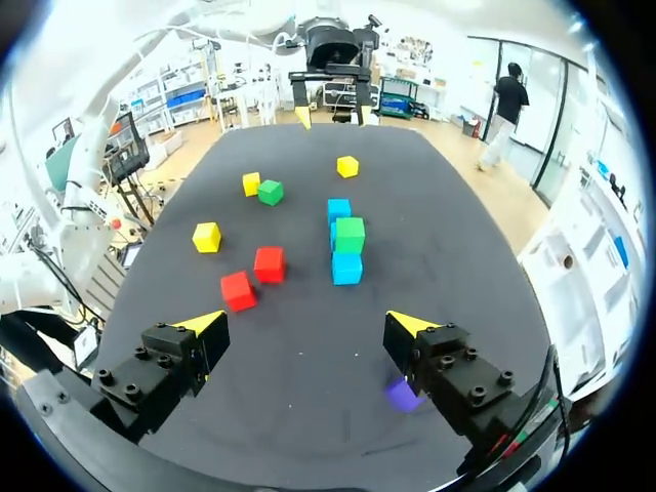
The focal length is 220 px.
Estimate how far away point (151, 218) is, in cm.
127.9
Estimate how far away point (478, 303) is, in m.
0.219
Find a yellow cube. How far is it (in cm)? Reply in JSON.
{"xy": [206, 238], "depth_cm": 26.9}
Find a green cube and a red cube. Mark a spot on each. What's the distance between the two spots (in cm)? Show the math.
Green cube: at (350, 230), depth ~ 23.3 cm
Red cube: at (270, 258), depth ~ 24.5 cm
Difference across the image ~ 9.5 cm
Depth difference = 24.5 - 23.3 = 1.2 cm
Straight-line distance = sqrt(difference across the image**2 + depth difference**2) = sqrt(9.5**2 + 1.2**2) = 9.6 cm
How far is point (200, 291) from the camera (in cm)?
24.6
